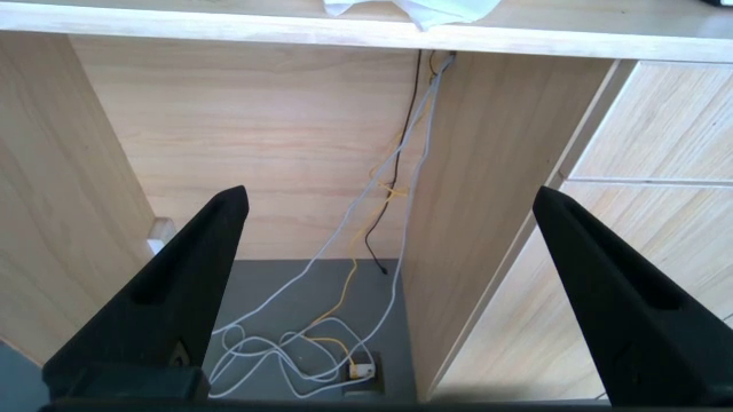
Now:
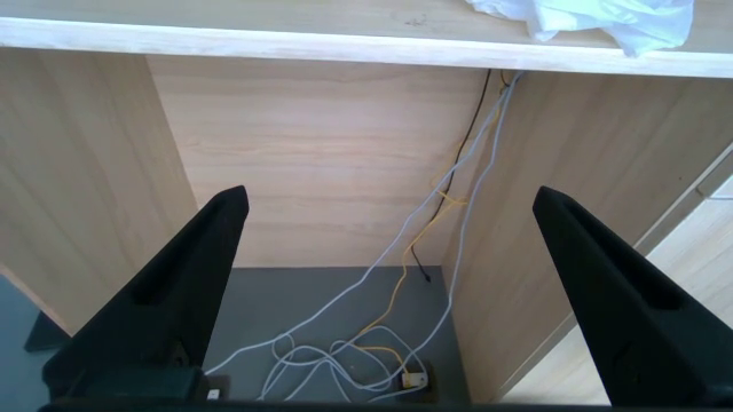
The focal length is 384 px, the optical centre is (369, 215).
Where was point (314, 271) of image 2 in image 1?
[271, 263]
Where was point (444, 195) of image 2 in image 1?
[387, 186]
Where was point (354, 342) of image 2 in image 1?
[304, 333]
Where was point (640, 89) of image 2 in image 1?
[525, 74]
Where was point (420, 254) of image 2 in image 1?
[375, 247]
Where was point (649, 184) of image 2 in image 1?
[529, 168]
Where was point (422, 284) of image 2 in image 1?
[376, 276]
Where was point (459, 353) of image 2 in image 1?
[409, 345]
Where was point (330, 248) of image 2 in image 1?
[285, 240]
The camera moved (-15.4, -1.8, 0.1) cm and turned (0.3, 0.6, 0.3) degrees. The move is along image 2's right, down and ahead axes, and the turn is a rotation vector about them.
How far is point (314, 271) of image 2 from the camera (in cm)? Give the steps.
Match in image 1: (271, 263)
Lens distortion: small
Without the rotation = (271, 263) rotated by (-0.3, -0.6, -0.3) degrees = (267, 266)
Shift in x = 267 - 314 = -47 px
Pixels from centre = 267 - 369 = -102 px
Depth = (focal length * move right - pixels from centre * move ahead) / shift = (384 * (-15.4) - (-102) * 0.1) / (-47) = (-5913.6 - (-10.2)) / (-47) = -5903.4 / (-47) = 125.6 cm
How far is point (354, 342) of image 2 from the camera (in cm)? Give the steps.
Match in image 1: (304, 333)
Lens distortion: small
Without the rotation = (304, 333) rotated by (-0.3, -0.6, -0.3) degrees = (300, 336)
Shift in x = 300 - 354 = -54 px
Pixels from centre = 300 - 369 = -69 px
Depth = (focal length * move right - pixels from centre * move ahead) / shift = (384 * (-15.4) - (-69) * 0.1) / (-54) = (-5913.6 - (-6.9)) / (-54) = -5906.7 / (-54) = 109.4 cm
